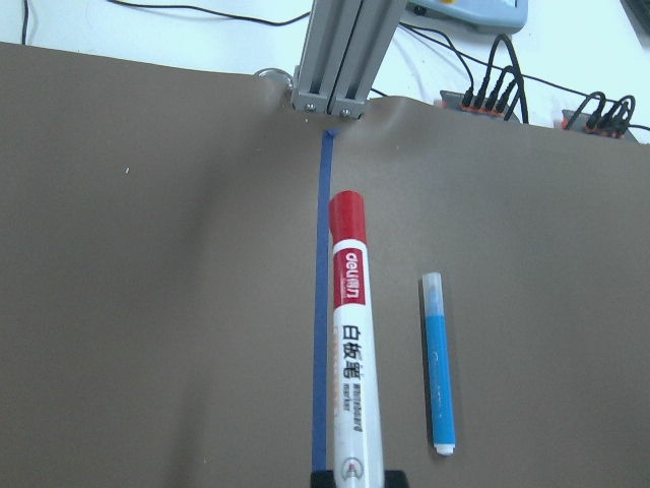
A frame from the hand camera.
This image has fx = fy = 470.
1. How wide does the red cap measure, in cm?
Approximately 1.6 cm.
2. Estimate how far from the lens the red cap is. (in cm)
Approximately 21.2 cm.
